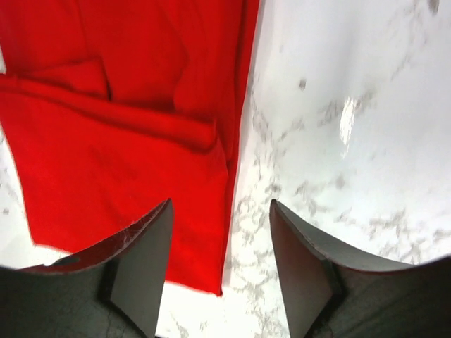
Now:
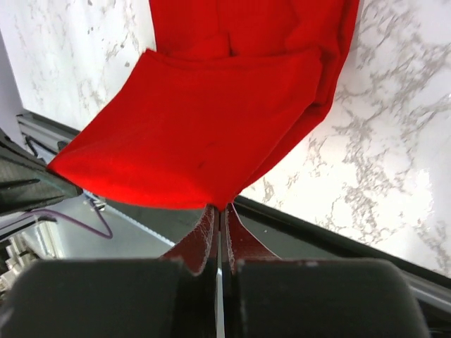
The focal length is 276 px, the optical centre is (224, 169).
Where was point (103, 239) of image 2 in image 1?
out of view
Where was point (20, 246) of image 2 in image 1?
out of view
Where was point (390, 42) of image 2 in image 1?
[264, 231]
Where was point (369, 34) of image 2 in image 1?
[246, 222]
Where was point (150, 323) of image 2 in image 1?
on the gripper
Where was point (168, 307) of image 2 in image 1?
on the gripper
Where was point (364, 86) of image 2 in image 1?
[250, 260]
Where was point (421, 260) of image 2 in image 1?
out of view
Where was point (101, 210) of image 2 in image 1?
out of view
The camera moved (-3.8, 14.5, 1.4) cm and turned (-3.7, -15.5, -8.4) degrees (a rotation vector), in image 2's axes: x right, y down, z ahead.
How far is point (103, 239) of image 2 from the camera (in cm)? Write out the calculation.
In image 1: out of view, so can't triangulate
Depth ≈ 65.6 cm
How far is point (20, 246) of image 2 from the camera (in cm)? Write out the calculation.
In image 1: out of view, so can't triangulate
Depth ≈ 117.7 cm
